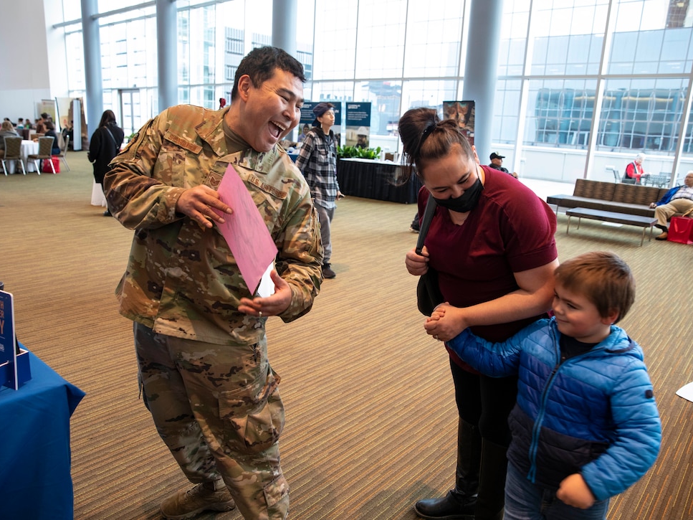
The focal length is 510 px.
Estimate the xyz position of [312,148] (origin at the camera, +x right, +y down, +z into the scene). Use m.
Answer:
(-0.32, -1.03, 4.76)

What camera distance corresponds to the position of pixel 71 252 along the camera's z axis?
5593mm

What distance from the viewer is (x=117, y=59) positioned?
19.8 m

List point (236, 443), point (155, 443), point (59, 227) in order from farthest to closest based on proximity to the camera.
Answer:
point (59, 227)
point (155, 443)
point (236, 443)

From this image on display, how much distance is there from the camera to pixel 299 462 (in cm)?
229

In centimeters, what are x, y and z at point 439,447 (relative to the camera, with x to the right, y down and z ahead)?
(45, 90, 247)

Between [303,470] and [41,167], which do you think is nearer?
[303,470]

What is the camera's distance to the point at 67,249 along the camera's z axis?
5703mm

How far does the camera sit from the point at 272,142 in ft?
4.61

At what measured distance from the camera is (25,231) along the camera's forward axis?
6.50 meters

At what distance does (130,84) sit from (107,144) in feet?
47.3

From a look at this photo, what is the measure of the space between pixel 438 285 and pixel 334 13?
13.6 metres

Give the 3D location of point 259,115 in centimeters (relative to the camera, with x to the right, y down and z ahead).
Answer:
(-23, -38, 133)

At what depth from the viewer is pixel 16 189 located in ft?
32.6

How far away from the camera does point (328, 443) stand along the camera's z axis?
2448 millimetres

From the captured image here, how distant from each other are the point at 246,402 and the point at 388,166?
30.3 ft

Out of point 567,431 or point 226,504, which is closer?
point 567,431

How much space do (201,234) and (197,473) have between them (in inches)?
35.5

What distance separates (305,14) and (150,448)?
14.0 metres

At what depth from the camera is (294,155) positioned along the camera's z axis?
982 centimetres

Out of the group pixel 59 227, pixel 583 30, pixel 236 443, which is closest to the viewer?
pixel 236 443

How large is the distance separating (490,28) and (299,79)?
9.53m

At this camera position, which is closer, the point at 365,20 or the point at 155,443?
the point at 155,443
